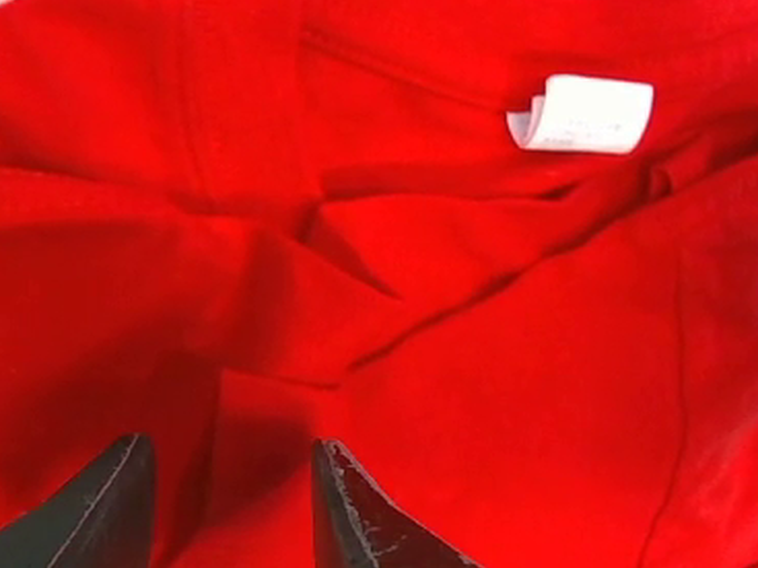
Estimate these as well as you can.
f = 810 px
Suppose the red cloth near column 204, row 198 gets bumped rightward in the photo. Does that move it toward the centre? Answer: yes
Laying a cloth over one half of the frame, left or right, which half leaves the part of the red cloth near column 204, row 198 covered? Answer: left
